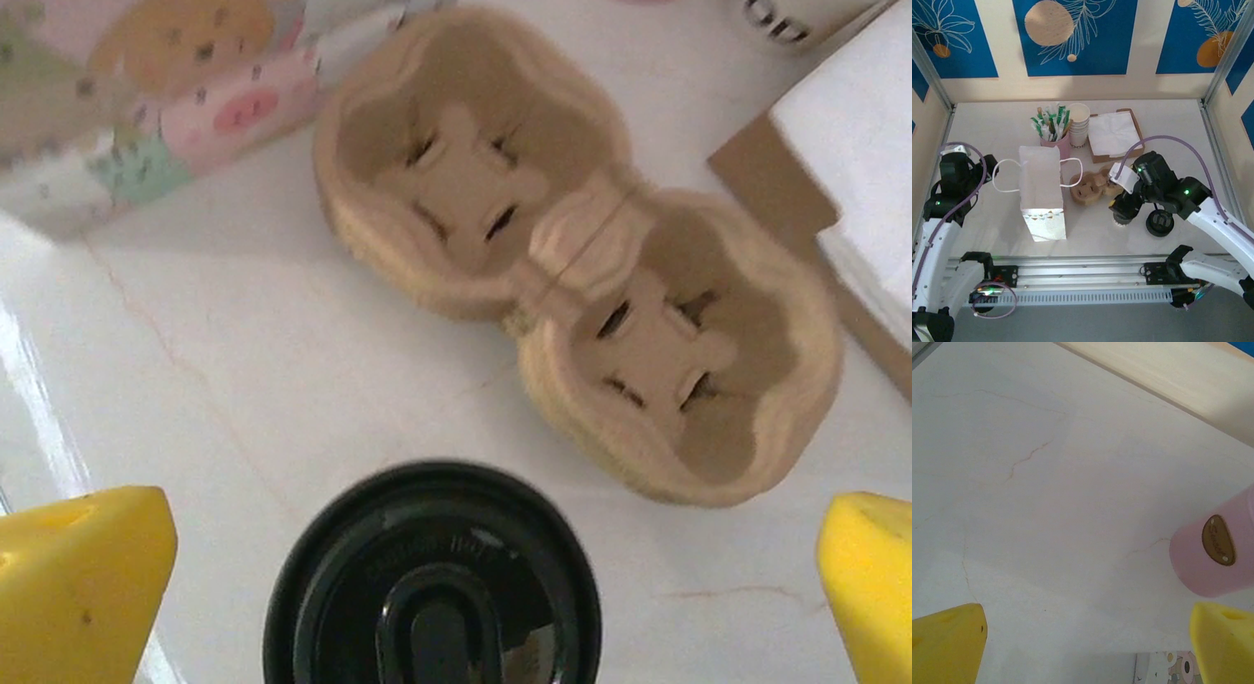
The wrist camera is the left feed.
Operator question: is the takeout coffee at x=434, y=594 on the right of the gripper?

no

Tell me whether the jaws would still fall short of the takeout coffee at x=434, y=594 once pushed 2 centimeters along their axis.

yes

